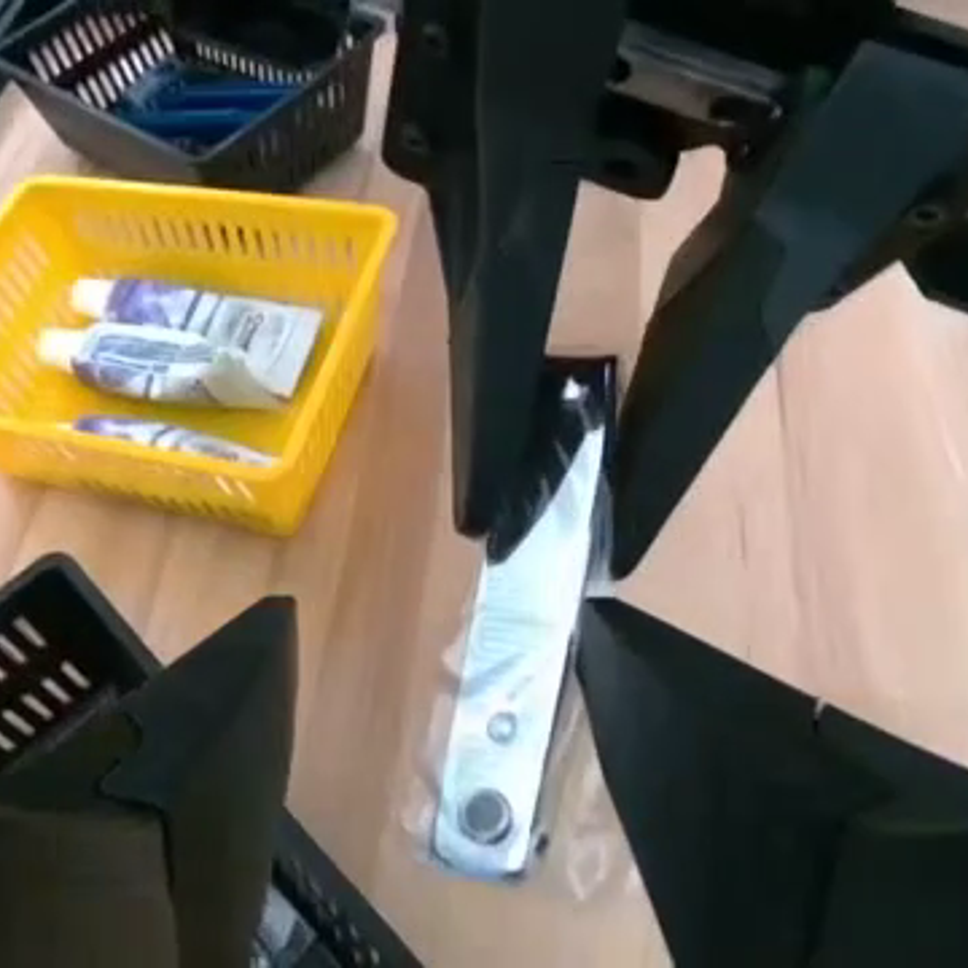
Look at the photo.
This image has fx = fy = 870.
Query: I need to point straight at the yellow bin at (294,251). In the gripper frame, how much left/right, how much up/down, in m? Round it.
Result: left by 0.04 m, up by 0.03 m
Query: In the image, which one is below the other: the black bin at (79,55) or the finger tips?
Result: the finger tips
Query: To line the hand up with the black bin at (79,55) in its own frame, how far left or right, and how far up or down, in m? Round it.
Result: left by 0.15 m, up by 0.11 m
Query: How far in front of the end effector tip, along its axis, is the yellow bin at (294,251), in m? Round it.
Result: 0.23 m
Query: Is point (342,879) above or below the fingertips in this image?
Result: below
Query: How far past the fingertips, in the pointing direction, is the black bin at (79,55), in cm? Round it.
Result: 37 cm
